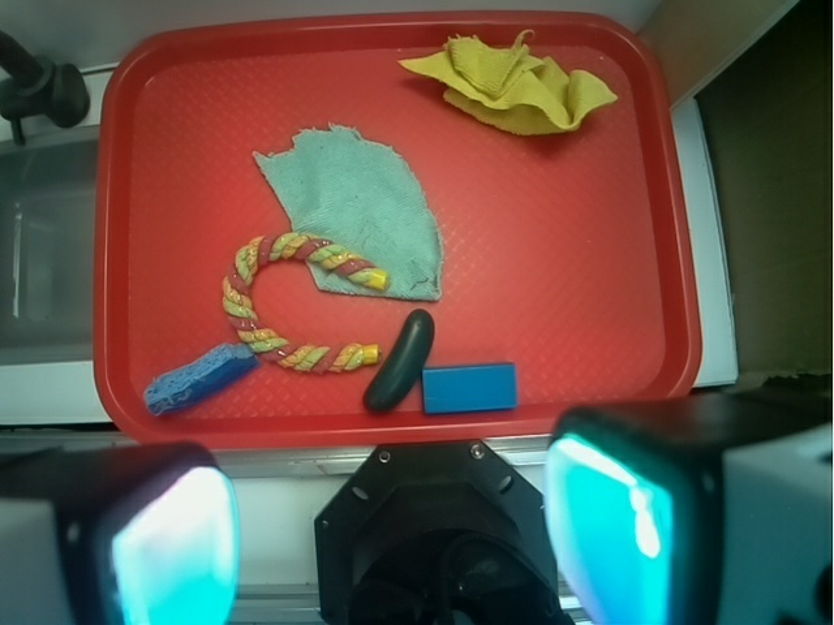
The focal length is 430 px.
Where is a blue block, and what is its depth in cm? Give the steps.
Location: (468, 386)
Edges: (422, 391), (516, 386)
Span in the image = sqrt((516 - 422)^2 + (391 - 386)^2) = 94 px
Physical span: about 6.2 cm
Distance from the camera = focal length * physical span / span in the image = 430 * 6.2 / 94 = 28.4 cm
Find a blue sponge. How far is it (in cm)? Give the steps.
Location: (198, 379)
Edges: (148, 405), (250, 352)
Span in the image = sqrt((250 - 148)^2 + (405 - 352)^2) = 115 px
Physical span: about 7.8 cm
Distance from the camera = focal length * physical span / span in the image = 430 * 7.8 / 115 = 29.2 cm
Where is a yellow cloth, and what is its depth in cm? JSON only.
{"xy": [514, 83], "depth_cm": 28.2}
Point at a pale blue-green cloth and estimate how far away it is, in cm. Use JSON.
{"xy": [359, 210], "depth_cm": 30.2}
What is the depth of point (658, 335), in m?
0.306
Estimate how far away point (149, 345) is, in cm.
29.3
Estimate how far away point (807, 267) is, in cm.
24.9
